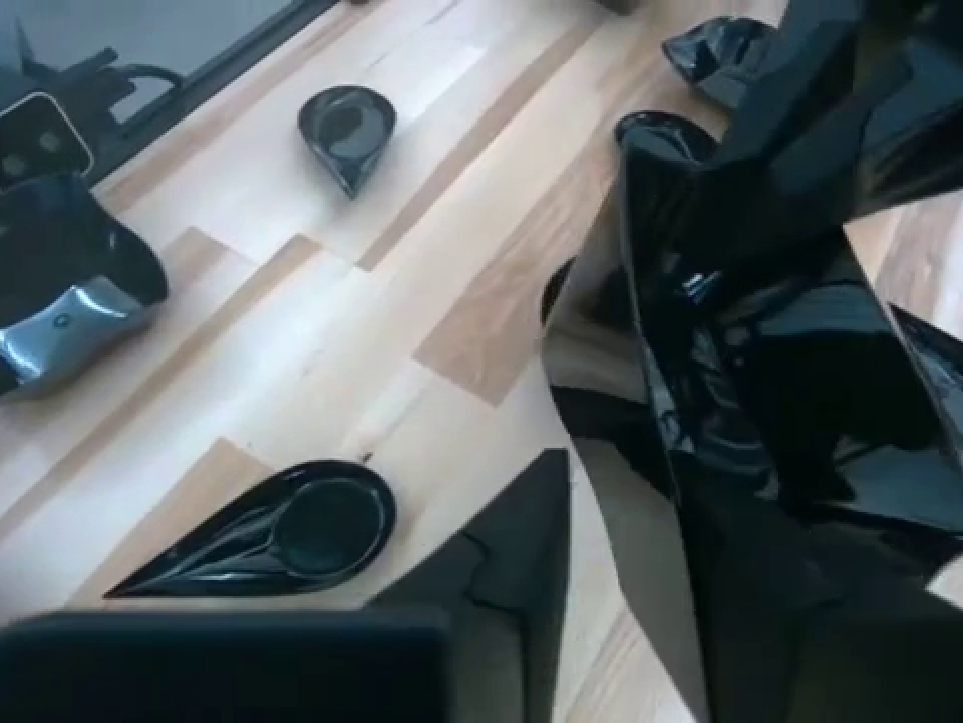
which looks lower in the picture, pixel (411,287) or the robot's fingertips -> In the picture, the robot's fingertips appear lower than pixel (411,287).
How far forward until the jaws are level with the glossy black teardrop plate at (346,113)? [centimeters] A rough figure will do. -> 28cm ahead.
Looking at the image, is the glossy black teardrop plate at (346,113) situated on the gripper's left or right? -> Hmm, left.
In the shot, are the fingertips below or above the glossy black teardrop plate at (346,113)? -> The fingertips appear below the glossy black teardrop plate at (346,113) in the shot.
